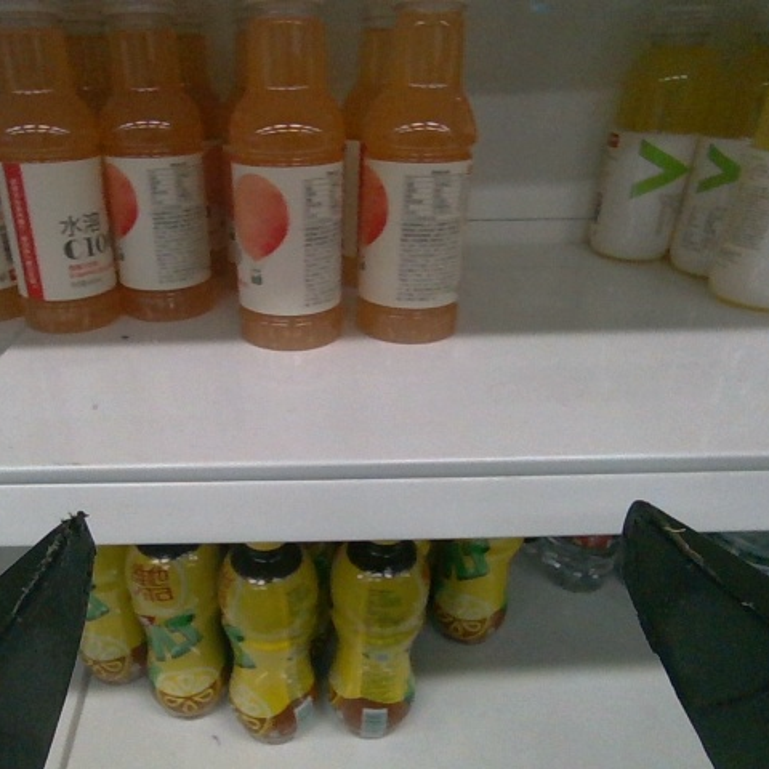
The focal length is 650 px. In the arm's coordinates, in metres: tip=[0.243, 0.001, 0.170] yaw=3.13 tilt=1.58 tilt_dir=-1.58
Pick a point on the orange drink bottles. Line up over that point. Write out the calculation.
Orange drink bottles: at (87, 175)
Where the gripper would land: below the picture
Offset right in the picture: about -0.126 m
Offset up in the picture: about 0.317 m
Picture right, in the arm's axes = (cos(yaw), sin(yaw)) = (cos(3.13), sin(3.13)) = (-1.000, 0.012)
Picture up, in the arm's axes = (-sin(yaw), cos(yaw)) = (-0.012, -1.000)
Move = offset right * picture right + offset up * picture up = -0.126 * (-1.000, 0.012) + 0.317 * (-0.012, -1.000) = (0.122, -0.319) m
Goal = tip + move = (0.243, 0.001) + (0.122, -0.319) = (0.365, -0.318) m
Length of the move = sqrt(0.122^2 + (-0.319)^2) = 0.342 m
Lined up before the move (within 0.02 m)? 0.342 >= 0.02, so no
